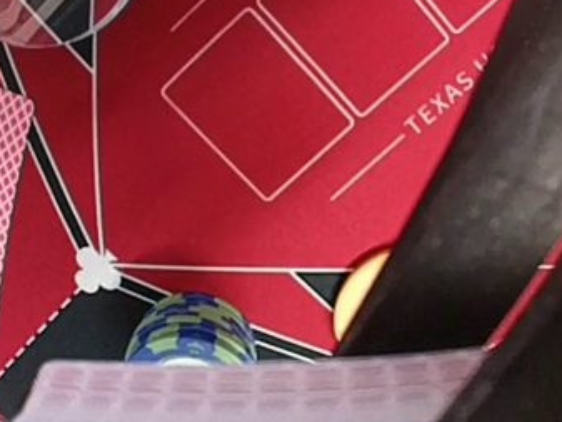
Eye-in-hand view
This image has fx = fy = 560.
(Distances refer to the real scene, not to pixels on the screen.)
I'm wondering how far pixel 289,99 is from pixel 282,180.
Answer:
2.4 centimeters
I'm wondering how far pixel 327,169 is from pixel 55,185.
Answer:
8.4 centimeters
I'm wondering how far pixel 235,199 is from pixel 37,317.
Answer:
8.3 centimeters
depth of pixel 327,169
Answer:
16.5 centimeters
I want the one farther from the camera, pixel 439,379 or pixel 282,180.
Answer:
Pixel 282,180
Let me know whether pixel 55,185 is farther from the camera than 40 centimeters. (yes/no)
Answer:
No
